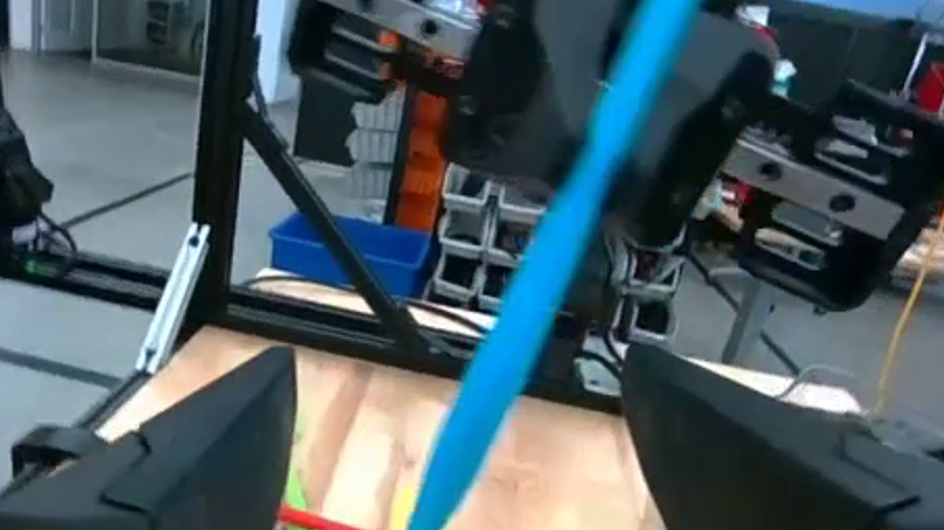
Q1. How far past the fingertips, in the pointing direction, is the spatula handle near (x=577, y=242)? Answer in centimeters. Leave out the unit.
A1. 1.9

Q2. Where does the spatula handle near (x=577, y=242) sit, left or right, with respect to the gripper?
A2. right

